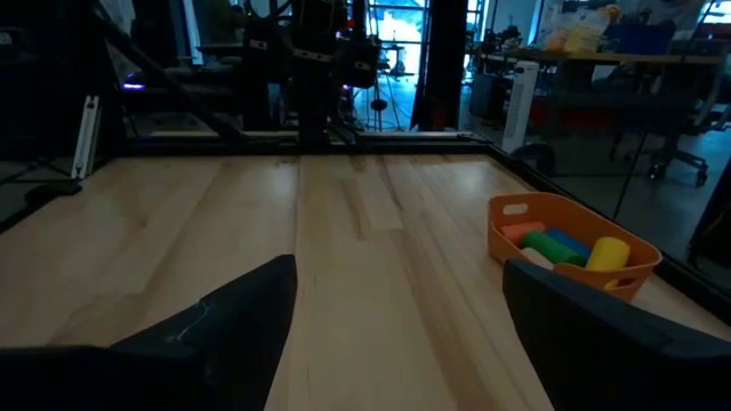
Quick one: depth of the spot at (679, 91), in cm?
313.9 centimeters
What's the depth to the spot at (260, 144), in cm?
72.4 centimeters
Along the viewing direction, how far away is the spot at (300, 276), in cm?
37.5 centimeters
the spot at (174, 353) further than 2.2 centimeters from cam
yes
